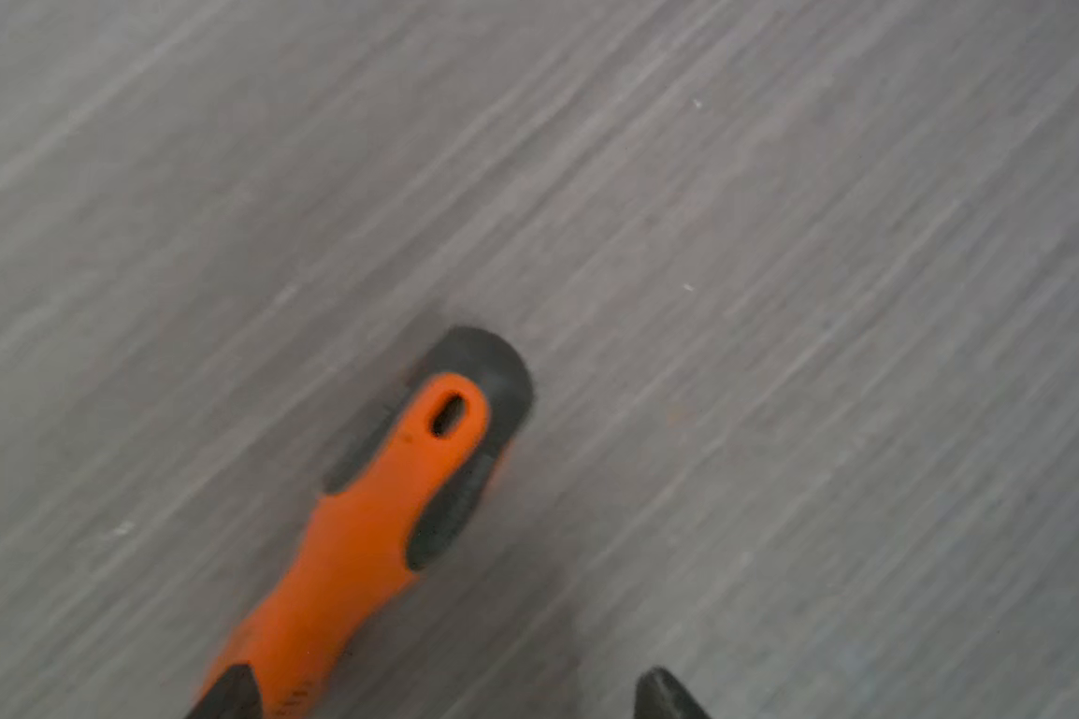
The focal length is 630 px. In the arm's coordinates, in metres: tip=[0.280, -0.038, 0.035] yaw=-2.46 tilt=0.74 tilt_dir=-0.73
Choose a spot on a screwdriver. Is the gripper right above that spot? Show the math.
Screwdriver: at (366, 541)
Spot straight below the gripper: (471, 657)
Offset right in the picture ≈ -0.016 m
Offset up in the picture ≈ 0.020 m
Picture right, in the arm's axes = (cos(yaw), sin(yaw)) = (cos(-2.46), sin(-2.46)) = (-0.777, -0.630)
Picture up, in the arm's axes = (-sin(yaw), cos(yaw)) = (0.630, -0.777)
Move = offset right × picture right + offset up × picture up = -0.016 × (-0.777, -0.630) + 0.020 × (0.630, -0.777) = (0.025, -0.005) m
Goal = tip + move = (0.280, -0.038) + (0.025, -0.005) = (0.305, -0.043) m
Length of the move = √(0.025² + (-0.005)²) = 0.025 m
Lined up (within 0.02 m)? 0.025 ≥ 0.02, so no
